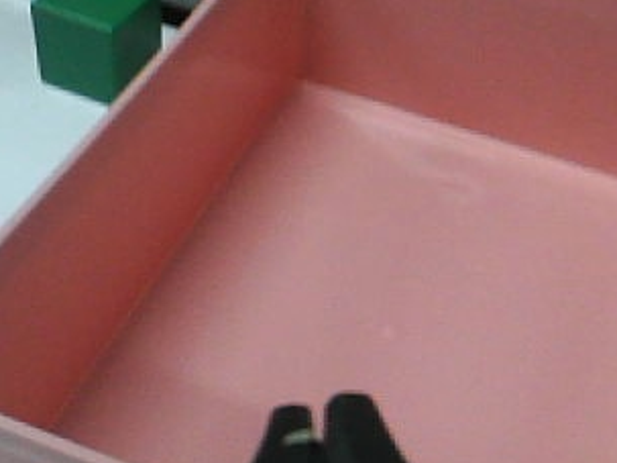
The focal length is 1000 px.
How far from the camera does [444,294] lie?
0.460 m

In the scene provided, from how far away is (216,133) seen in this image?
47.0cm

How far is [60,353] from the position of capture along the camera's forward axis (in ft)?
1.253

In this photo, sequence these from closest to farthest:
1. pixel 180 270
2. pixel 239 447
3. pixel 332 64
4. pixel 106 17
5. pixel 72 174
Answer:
pixel 72 174 → pixel 239 447 → pixel 180 270 → pixel 106 17 → pixel 332 64

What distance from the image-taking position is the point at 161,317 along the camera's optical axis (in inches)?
17.05

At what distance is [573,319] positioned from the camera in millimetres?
458

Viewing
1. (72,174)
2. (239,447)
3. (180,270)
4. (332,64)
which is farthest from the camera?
(332,64)

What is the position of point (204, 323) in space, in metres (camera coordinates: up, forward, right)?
(-0.039, 0.434, -0.045)

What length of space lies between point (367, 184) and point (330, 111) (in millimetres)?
60

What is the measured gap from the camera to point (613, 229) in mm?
503

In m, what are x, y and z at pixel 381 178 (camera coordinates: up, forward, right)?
(0.027, 0.512, 0.038)

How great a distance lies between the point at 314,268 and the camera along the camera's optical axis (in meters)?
0.463

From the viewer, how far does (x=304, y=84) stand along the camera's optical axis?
21.98 inches

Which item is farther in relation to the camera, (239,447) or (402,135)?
(402,135)

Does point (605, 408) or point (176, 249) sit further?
point (176, 249)

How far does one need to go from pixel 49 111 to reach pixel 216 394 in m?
0.203

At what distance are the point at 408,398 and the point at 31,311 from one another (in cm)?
15.8

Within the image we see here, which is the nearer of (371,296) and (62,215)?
(62,215)

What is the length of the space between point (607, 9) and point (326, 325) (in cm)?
20.1

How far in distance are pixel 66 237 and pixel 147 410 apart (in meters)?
0.082

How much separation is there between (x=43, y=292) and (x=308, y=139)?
20.7cm

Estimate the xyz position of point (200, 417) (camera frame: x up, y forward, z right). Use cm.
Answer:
(-7.3, 40.1, -4.3)

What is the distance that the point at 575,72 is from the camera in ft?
1.636
